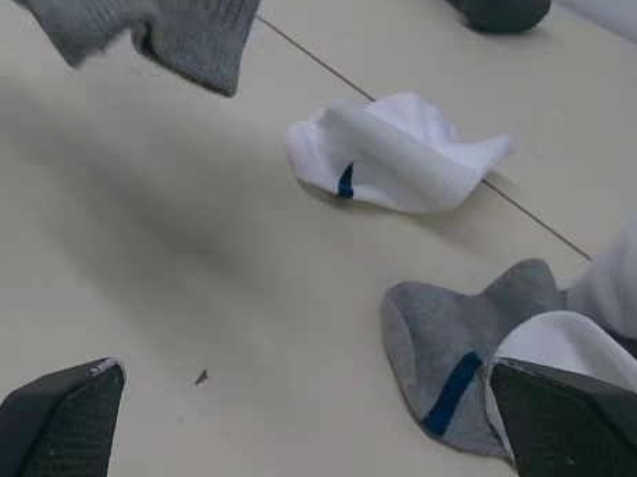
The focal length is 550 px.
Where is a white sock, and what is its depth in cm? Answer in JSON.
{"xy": [390, 153], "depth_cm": 27.8}
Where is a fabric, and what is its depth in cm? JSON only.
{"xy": [191, 29], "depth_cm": 16.3}
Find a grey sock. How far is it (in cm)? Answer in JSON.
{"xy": [441, 334], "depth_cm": 21.7}
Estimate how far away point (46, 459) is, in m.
0.068
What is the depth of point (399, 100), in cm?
33.2
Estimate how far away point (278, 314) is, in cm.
22.4
